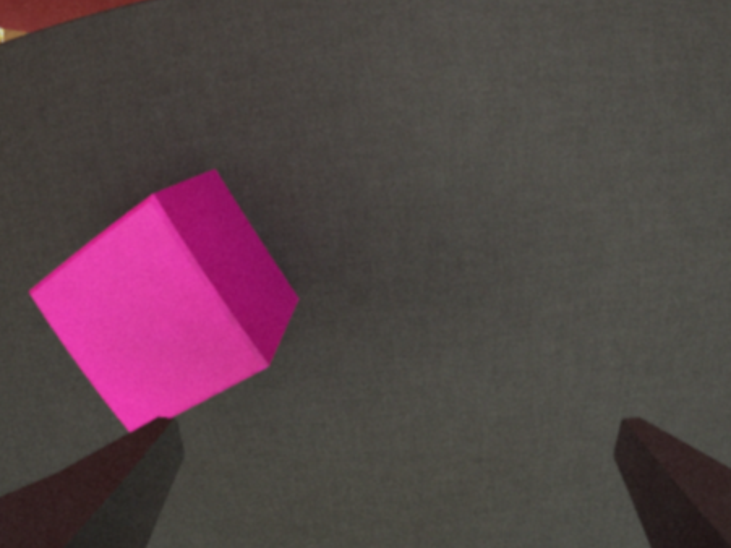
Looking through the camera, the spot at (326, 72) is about 19.2 cm away.
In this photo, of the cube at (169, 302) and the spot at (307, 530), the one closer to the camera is the cube at (169, 302).
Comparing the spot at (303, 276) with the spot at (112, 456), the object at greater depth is the spot at (303, 276).
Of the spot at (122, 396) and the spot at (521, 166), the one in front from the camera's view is the spot at (122, 396).
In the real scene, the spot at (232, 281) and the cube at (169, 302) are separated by 2.2 cm, point to point.
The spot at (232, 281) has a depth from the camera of 16.9 cm.
